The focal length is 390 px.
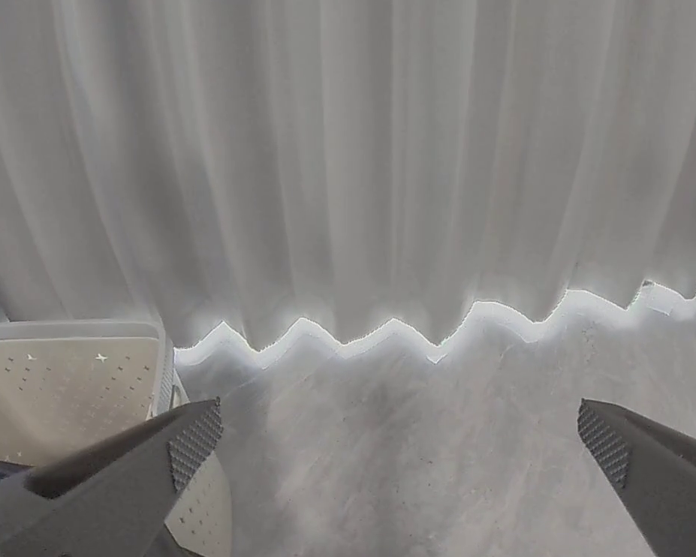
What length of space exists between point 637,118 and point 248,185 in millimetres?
736

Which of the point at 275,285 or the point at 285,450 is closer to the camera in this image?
the point at 285,450

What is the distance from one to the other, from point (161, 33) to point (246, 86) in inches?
7.09

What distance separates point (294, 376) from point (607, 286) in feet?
2.477

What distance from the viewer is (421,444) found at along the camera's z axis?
2.249 feet

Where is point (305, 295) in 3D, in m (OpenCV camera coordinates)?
(-0.090, 0.037, 0.852)

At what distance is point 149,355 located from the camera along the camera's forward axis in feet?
1.590

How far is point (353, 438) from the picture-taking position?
0.710m

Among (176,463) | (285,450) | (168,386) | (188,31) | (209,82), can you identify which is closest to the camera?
(176,463)

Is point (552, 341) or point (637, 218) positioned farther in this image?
point (552, 341)

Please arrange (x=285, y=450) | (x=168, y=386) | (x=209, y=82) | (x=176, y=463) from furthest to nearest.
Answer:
(x=285, y=450)
(x=209, y=82)
(x=168, y=386)
(x=176, y=463)

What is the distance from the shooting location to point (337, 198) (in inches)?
25.53

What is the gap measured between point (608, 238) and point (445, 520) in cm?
65.9

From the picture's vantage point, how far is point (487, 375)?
787 mm

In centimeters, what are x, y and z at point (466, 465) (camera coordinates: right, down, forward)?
(19.6, 33.0, 64.1)

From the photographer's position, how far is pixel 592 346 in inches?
31.61

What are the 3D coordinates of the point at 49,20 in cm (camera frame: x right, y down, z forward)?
(-55.1, -42.7, 51.1)

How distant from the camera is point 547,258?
753 mm

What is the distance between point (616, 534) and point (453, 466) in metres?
0.293

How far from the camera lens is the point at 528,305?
846mm

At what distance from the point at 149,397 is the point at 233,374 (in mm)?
314

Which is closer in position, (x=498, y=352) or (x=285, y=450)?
(x=285, y=450)

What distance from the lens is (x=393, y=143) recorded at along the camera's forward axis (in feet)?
2.024
